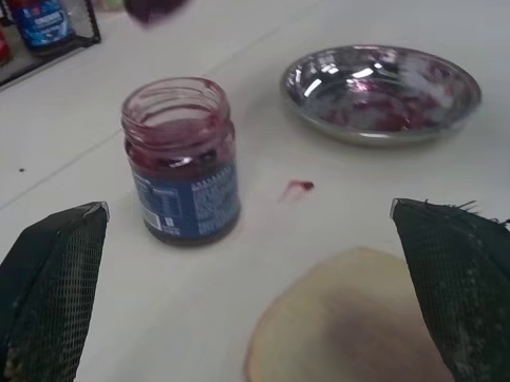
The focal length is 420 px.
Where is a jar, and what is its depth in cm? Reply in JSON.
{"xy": [182, 176], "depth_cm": 20.0}
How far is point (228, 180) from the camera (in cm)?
21.6
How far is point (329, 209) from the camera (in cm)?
24.8
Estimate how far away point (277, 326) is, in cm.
17.9
